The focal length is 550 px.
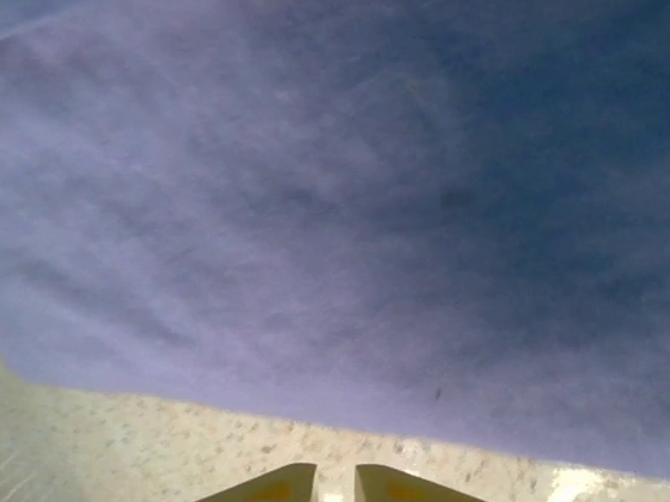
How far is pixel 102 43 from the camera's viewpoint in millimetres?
130

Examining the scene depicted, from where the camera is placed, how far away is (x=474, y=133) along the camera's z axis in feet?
0.32

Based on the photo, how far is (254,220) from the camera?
133mm

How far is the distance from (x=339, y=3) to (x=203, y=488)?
22.9 centimetres

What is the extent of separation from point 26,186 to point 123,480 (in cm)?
20.2

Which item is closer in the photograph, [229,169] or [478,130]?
[478,130]

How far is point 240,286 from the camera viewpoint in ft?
0.47

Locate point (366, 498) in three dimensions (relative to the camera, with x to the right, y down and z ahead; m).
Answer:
(0.004, 0.034, 0.074)

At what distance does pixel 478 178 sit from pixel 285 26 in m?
0.05

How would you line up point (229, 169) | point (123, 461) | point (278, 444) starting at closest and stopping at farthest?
point (229, 169) → point (278, 444) → point (123, 461)

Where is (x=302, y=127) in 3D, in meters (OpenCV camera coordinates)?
(-0.007, -0.026, 0.117)

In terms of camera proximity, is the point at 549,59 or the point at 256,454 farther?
the point at 256,454

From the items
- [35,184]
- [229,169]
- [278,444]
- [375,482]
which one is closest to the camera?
[375,482]

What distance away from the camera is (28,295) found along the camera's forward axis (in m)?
0.20

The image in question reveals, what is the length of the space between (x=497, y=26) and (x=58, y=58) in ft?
0.36

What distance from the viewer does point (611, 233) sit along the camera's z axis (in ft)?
0.31

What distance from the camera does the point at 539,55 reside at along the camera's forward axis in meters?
0.09

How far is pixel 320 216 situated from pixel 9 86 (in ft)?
0.32

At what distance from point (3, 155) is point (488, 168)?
14.6 cm

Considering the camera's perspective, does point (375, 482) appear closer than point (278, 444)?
Yes

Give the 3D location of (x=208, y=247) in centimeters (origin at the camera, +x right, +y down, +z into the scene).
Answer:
(-3.3, -0.1, 14.4)

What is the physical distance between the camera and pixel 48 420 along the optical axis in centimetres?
31.1

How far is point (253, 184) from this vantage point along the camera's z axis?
12.9cm
